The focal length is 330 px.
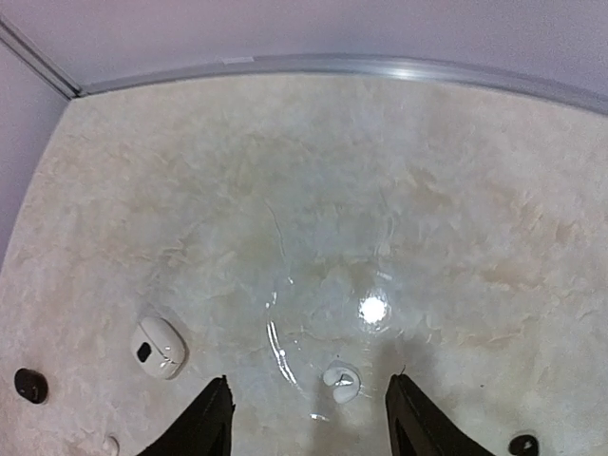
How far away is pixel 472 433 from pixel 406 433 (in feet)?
0.56

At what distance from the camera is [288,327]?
242 millimetres

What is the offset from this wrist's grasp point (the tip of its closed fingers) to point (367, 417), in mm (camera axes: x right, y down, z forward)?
(44, 86, 112)

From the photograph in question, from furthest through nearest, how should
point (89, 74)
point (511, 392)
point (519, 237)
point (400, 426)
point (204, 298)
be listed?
point (89, 74) → point (204, 298) → point (519, 237) → point (511, 392) → point (400, 426)

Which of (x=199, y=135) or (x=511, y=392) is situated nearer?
(x=511, y=392)

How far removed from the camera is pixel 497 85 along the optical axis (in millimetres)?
272

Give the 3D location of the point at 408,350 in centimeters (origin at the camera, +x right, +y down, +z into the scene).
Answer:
(7.5, 8.9, 21.5)

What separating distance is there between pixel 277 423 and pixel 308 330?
0.259ft

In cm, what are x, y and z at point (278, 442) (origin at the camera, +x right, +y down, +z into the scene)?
(-2.0, 16.6, 21.2)

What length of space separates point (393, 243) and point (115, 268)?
277mm

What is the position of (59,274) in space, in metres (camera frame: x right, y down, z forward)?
(-0.309, 0.059, 0.324)

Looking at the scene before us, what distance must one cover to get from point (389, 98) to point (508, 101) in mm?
122

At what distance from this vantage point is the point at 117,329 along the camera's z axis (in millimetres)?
278

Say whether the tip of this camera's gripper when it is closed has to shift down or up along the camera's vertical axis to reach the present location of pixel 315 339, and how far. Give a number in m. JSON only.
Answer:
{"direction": "down", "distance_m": 0.032}

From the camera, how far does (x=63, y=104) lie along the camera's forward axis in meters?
0.49

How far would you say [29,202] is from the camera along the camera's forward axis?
15.53 inches

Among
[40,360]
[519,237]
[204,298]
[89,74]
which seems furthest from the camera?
[89,74]

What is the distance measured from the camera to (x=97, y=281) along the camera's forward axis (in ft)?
0.99

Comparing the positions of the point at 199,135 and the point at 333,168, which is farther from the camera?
the point at 199,135

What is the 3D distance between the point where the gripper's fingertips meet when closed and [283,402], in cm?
15.4

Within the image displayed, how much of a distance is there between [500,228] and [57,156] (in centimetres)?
59.4

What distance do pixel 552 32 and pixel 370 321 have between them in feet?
1.05

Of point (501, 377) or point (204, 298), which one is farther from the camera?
point (204, 298)

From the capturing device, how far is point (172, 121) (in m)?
0.35

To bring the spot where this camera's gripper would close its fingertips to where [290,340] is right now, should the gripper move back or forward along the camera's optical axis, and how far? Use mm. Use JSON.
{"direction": "forward", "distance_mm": 145}

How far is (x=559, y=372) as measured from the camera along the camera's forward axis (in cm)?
17.7

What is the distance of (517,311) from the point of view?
0.20 metres
